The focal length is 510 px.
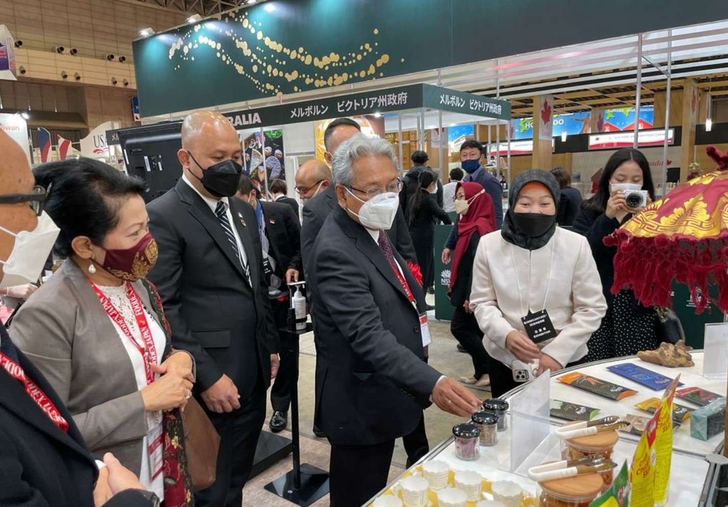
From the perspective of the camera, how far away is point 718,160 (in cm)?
105

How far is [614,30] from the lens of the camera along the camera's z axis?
5.39 m

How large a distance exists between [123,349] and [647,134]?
10.9 meters

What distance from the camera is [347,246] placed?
159 centimetres

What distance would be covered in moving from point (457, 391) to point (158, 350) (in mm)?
841

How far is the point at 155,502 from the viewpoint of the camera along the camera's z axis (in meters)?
0.94

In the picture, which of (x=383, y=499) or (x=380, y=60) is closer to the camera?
(x=383, y=499)

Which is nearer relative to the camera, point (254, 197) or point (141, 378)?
point (141, 378)

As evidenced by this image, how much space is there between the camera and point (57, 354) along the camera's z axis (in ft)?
3.94

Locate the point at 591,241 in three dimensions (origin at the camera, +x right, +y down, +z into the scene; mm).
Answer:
(1115, -57, 2518)

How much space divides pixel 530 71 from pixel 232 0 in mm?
15160

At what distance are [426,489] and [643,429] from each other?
2.30 ft

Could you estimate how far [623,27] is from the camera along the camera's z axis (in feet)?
17.5

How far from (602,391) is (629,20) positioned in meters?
5.01

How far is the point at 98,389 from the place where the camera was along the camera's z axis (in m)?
1.27

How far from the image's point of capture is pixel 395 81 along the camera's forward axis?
7785mm

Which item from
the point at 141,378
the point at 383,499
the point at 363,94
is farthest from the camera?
the point at 363,94

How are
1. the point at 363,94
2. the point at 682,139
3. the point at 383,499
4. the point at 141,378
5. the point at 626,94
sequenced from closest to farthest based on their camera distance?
the point at 383,499 → the point at 141,378 → the point at 363,94 → the point at 682,139 → the point at 626,94

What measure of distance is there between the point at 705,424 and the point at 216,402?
1.48 metres

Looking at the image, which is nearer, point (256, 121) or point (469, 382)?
point (469, 382)

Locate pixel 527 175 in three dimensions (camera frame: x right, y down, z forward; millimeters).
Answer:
(648, -308, 2031)

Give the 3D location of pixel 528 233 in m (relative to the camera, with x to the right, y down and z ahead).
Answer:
(0.64, -0.08, 1.99)

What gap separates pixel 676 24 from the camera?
5047 mm
